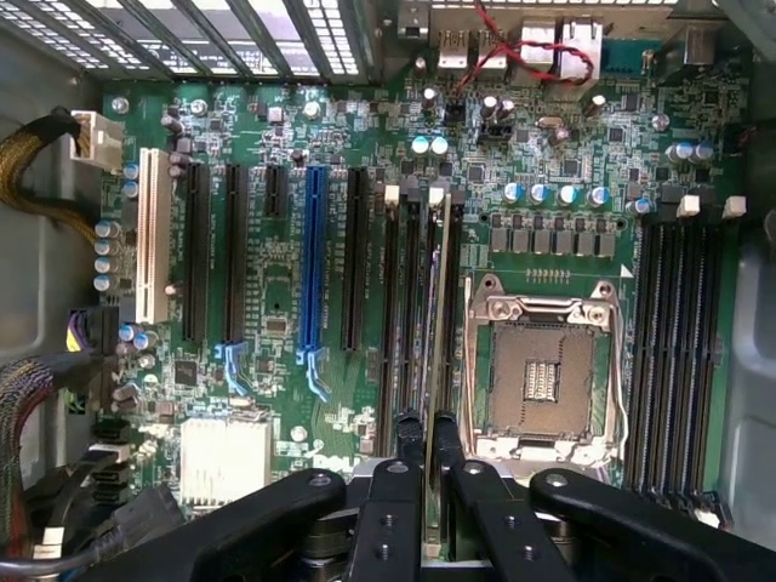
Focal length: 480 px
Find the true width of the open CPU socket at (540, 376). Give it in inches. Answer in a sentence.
Width-wise, the open CPU socket at (540, 376) comes in at 3.0 inches.
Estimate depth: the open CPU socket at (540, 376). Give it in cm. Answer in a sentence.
The camera is separated from the open CPU socket at (540, 376) by 23.6 centimeters.
